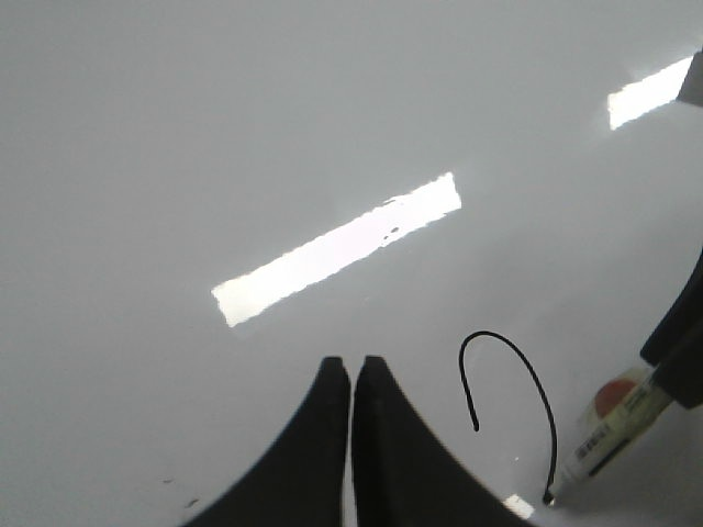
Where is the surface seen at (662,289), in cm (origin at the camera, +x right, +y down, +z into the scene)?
(19.8, 3.0, 34.9)

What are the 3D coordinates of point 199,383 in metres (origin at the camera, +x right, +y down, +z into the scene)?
(-0.086, 0.080, 0.306)

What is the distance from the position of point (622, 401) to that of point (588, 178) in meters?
0.18

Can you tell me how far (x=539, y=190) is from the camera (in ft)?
1.27

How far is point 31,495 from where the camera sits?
0.27 m

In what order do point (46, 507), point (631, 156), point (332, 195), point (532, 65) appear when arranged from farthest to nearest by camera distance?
1. point (532, 65)
2. point (631, 156)
3. point (332, 195)
4. point (46, 507)

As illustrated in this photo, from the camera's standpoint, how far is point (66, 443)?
28.7 centimetres

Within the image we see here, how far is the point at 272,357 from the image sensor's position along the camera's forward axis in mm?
316

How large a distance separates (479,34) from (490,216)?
0.18m

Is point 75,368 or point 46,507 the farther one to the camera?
point 75,368

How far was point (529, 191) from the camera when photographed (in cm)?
38.5

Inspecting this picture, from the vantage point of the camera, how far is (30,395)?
299 mm

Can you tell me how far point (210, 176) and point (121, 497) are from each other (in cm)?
20.3

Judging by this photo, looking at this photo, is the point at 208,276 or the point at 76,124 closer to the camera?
the point at 208,276

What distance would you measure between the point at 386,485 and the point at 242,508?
0.02 meters

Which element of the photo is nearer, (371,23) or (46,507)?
(46,507)

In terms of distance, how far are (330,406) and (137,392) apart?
0.25 metres

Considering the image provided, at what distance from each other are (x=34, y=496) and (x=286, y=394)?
0.13m

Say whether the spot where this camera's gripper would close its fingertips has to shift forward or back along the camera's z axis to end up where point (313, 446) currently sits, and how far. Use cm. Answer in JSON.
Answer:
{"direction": "back", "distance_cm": 3.8}

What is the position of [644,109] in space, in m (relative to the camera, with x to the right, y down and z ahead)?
(0.230, -0.105, 0.431)

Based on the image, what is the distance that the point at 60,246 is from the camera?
344 mm

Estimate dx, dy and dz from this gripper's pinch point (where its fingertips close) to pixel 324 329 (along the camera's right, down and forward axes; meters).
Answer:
(-0.016, 0.020, 0.209)

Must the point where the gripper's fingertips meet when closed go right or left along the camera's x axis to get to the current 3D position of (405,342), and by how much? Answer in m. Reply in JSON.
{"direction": "right", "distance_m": 0.033}

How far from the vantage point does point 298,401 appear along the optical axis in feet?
0.99

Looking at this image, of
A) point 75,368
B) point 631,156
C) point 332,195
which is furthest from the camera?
point 631,156

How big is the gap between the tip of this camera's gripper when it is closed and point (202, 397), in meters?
0.21

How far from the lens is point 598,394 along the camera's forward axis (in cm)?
30.6
